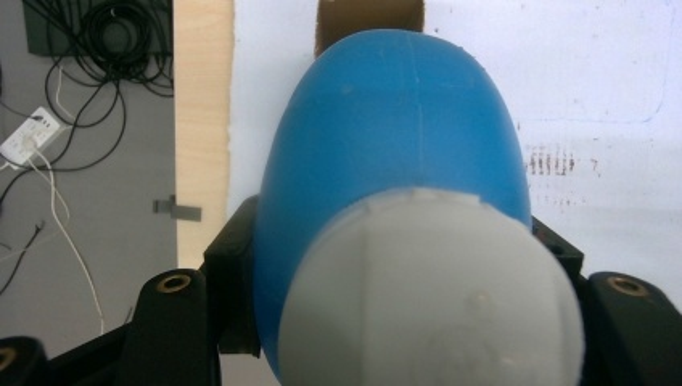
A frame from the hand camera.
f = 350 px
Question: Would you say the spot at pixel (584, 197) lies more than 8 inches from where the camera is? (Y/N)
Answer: Y

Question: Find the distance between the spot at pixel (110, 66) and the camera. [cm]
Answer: 109.4 centimetres

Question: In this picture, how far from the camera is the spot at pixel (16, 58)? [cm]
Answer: 111.0 centimetres

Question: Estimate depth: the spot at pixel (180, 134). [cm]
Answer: 50.6 centimetres

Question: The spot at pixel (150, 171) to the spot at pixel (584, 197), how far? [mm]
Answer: 1193 millimetres

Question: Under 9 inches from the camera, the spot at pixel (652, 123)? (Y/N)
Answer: N

